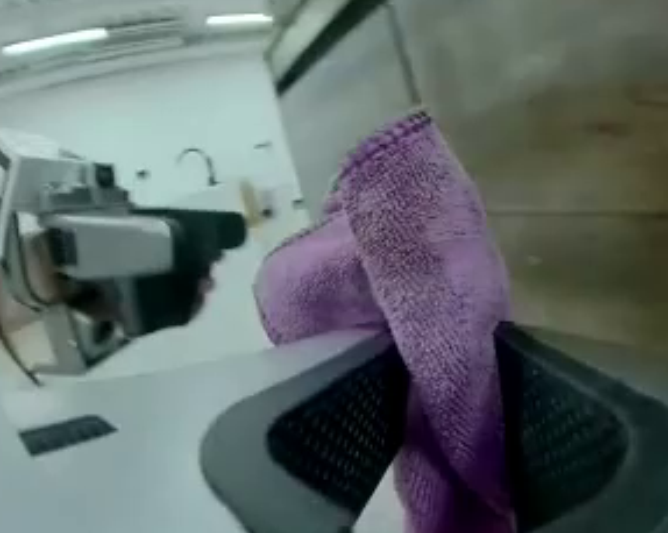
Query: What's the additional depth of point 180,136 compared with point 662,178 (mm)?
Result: 4749 millimetres.
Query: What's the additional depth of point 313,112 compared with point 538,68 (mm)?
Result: 317 millimetres.
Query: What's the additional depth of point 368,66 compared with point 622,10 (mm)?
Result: 214 millimetres.
